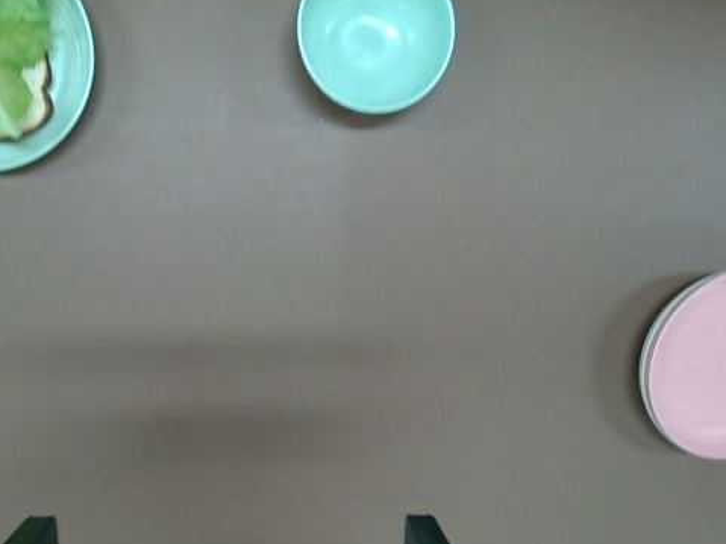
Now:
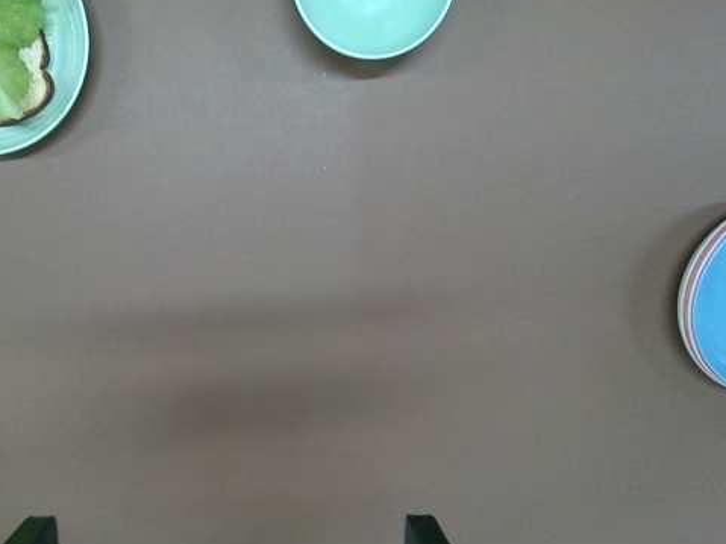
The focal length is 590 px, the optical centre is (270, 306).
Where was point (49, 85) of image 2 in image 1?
[48, 107]
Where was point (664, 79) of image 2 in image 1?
[634, 155]
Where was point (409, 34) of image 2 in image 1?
[405, 91]
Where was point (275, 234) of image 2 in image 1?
[261, 271]
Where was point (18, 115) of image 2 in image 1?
[16, 134]
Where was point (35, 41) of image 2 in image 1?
[39, 63]
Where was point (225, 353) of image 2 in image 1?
[202, 386]
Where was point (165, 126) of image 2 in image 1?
[161, 157]
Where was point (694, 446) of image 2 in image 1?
[648, 504]
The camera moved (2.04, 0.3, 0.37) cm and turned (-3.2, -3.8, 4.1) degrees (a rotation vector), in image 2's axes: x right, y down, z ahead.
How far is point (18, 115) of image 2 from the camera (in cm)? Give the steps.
Same point in image 1: (16, 134)
Lens distortion: small
Corrected for the turn = (16, 134) rotated by (3.2, 3.8, -4.1) degrees = (45, 120)
Shift in x = 45 - 18 = 27 px
Pixels from centre = 45 - 270 = -225 px
Depth = (focal length · move right - pixels from centre · move ahead) / shift = (590 · 2.04 - (-225) · 0.37) / 27 = (1203.6 - (-83.25)) / 27 = 1286.85 / 27 = 47.7 cm
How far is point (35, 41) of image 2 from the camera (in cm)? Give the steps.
Same point in image 1: (39, 63)
Lens distortion: small
Corrected for the turn = (39, 63) rotated by (3.2, 3.8, -4.1) degrees = (60, 46)
Shift in x = 60 - 35 = 25 px
Pixels from centre = 60 - 270 = -210 px
Depth = (focal length · move right - pixels from centre · move ahead) / shift = (590 · 2.04 - (-210) · 0.37) / 25 = (1203.6 - (-77.7)) / 25 = 1281.3 / 25 = 51.3 cm
